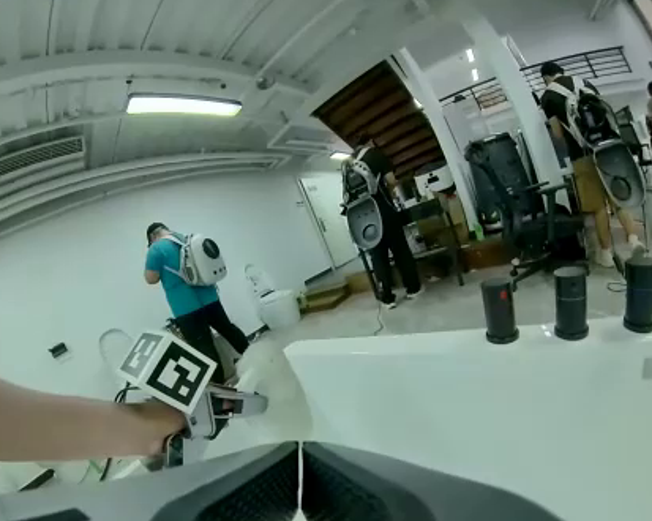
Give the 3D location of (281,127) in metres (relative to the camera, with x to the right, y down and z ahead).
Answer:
(-0.596, -1.954, 3.401)

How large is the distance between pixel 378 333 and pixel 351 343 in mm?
1480

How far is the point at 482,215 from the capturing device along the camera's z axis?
265.8 centimetres

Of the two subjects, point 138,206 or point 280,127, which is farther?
point 280,127

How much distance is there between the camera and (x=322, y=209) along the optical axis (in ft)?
17.06

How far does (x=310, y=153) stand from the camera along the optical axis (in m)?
4.58

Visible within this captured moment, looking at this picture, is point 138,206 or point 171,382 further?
point 138,206

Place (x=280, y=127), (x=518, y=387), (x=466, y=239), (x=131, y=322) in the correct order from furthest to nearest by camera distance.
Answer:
(x=280, y=127) → (x=466, y=239) → (x=131, y=322) → (x=518, y=387)

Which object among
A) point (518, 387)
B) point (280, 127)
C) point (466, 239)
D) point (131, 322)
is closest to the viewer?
point (518, 387)

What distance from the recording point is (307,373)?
49.7 cm

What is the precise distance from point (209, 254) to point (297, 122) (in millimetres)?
2586

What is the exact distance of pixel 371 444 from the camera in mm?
392

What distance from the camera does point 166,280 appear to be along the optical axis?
5.662 feet

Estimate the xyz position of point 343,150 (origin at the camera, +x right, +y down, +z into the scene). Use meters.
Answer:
(0.372, -2.278, 5.005)

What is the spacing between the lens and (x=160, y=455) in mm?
178

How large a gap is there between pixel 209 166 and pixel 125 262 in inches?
68.11

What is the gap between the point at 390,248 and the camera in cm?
232.7

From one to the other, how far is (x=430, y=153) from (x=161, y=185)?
418.0 centimetres

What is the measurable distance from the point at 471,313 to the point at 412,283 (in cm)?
76.0

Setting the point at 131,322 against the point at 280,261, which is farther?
the point at 280,261

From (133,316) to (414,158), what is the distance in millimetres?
4852

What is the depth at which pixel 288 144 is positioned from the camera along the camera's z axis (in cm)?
383.9

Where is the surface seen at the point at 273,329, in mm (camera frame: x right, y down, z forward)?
(-727, 941, 3181)
